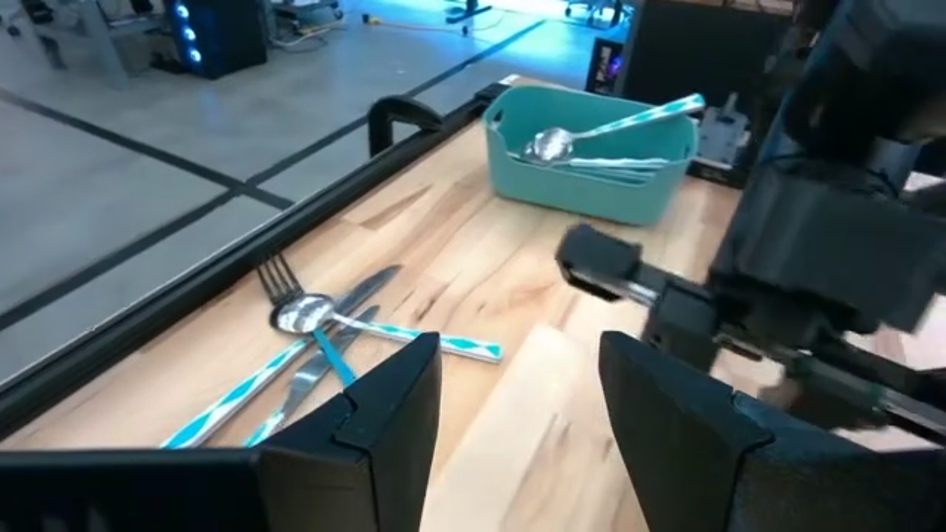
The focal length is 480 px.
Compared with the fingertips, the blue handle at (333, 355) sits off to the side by 11 cm left.
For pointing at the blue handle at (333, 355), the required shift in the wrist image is down.
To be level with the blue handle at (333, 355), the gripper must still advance 19 cm.
